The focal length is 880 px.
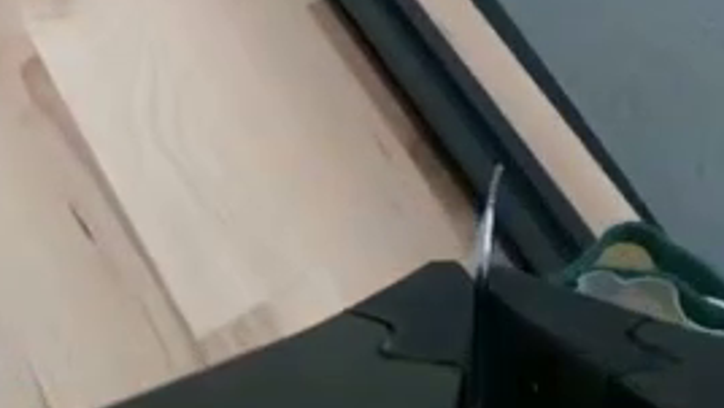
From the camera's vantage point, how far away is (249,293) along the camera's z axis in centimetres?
26.7

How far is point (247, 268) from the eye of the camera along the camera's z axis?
0.27 metres

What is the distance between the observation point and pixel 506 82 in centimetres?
28.2

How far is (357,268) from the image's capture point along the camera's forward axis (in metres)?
0.27

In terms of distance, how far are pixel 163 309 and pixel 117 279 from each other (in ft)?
0.06

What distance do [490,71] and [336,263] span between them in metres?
0.08

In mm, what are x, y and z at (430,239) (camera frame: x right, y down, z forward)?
(22, 11, 277)

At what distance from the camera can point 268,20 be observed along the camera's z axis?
0.30m

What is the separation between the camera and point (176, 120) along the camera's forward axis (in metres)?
0.29

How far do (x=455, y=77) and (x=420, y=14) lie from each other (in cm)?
2.5

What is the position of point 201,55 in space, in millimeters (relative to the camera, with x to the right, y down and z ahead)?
(-54, -50, 295)

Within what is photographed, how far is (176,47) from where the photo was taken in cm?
29.5

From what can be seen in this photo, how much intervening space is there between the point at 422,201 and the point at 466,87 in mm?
39

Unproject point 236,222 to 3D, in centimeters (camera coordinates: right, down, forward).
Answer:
(-3.9, 0.5, 27.5)

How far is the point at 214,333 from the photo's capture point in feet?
0.86

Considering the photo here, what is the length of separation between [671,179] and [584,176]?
3.318 ft

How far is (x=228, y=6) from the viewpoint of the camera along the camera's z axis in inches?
11.88

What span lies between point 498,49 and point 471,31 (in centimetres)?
1.1
